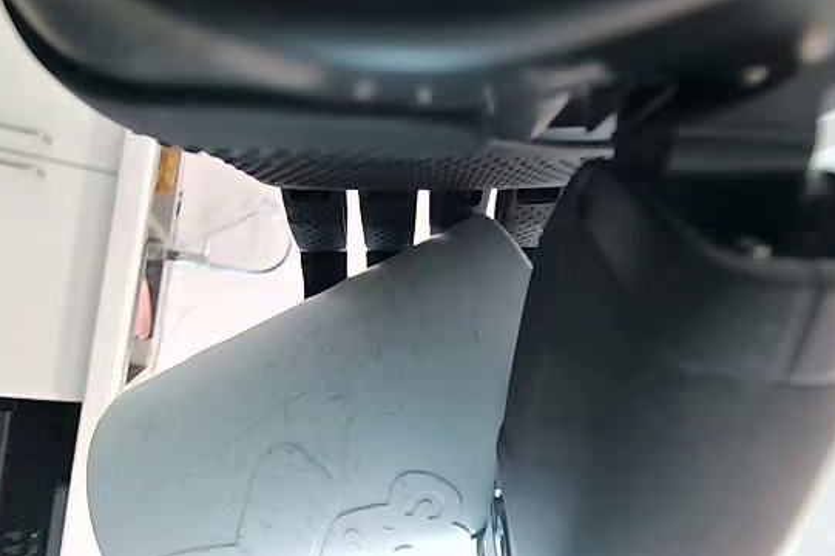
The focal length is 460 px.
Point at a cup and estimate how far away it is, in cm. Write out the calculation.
Position in the image: (304, 450)
Opposite edges: (270, 318), (386, 554)
Apparent span = √((386 - 270)² + (554 - 318)²) = 263 px
Physical span ≈ 5.1 cm
Distance = focal length × physical span / apparent span = 460 × 5.1 / 263 = 8.9 cm
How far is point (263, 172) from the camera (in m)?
0.075
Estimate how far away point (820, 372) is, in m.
0.040
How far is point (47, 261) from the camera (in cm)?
80.7
